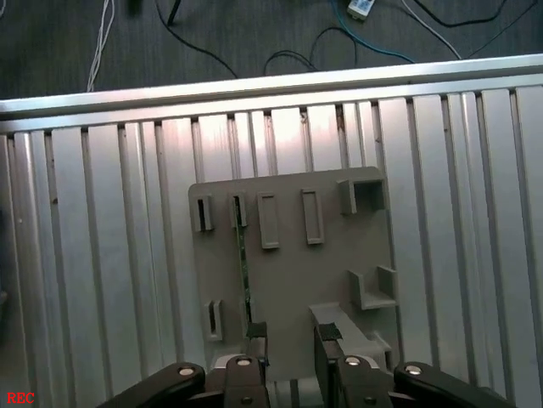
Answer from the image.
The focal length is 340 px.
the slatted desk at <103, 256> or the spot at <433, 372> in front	The spot at <433, 372>
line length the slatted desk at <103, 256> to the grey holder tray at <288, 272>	8 inches
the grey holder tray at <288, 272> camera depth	14 inches
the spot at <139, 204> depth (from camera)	14 inches
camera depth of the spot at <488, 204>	15 inches
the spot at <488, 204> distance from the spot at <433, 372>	13 inches
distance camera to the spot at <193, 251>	14 inches
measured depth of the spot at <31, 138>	14 inches
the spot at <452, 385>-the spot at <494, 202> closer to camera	The spot at <452, 385>
